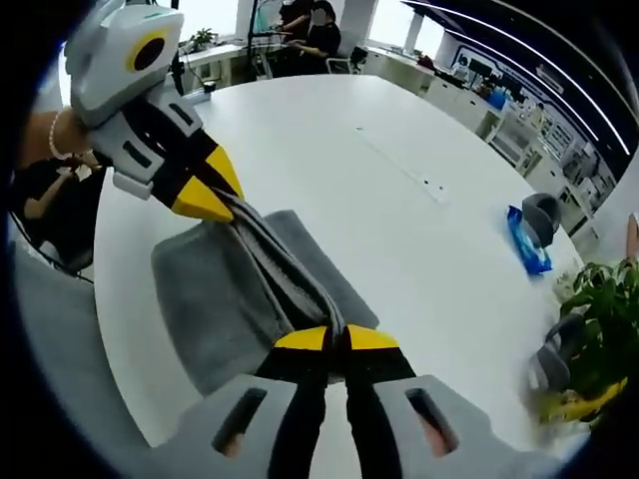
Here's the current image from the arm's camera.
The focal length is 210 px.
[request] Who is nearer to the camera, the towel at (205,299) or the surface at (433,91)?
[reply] the towel at (205,299)
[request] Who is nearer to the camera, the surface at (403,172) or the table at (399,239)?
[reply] the table at (399,239)
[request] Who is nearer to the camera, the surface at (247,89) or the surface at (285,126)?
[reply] the surface at (285,126)
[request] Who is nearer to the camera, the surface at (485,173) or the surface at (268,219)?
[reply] the surface at (268,219)
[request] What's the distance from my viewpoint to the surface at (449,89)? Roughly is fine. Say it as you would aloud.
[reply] one thousand seven hundred thirty-eight millimetres
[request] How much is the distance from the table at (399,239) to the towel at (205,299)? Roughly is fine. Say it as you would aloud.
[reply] two hundred forty-nine millimetres
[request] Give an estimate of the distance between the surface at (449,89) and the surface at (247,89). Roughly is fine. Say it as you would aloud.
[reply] two thousand three hundred ninety millimetres
